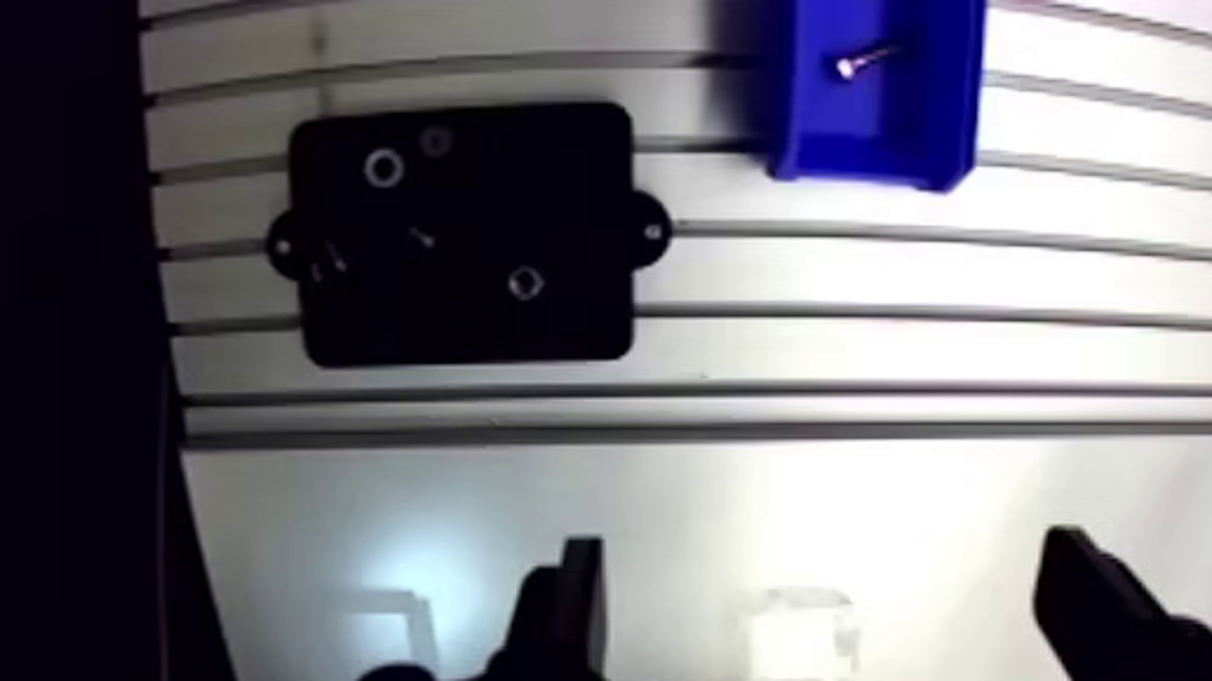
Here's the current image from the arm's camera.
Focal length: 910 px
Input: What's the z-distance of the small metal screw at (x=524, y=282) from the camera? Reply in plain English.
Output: The scene depth at the small metal screw at (x=524, y=282) is 20.3 inches.
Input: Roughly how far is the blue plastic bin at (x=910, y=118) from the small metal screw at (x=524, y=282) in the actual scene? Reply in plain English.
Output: A string stretched from the blue plastic bin at (x=910, y=118) to the small metal screw at (x=524, y=282) would measure 9.7 inches.
